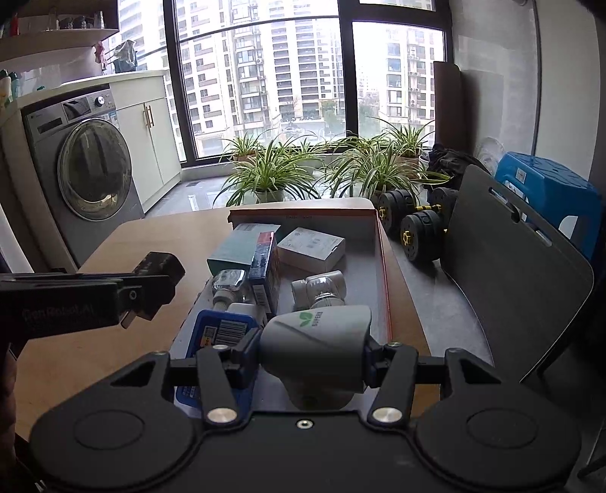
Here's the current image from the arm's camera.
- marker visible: nope
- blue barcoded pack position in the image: (224, 332)
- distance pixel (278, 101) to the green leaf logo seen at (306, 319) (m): 1.973
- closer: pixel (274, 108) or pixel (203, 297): pixel (203, 297)
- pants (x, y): not in this picture
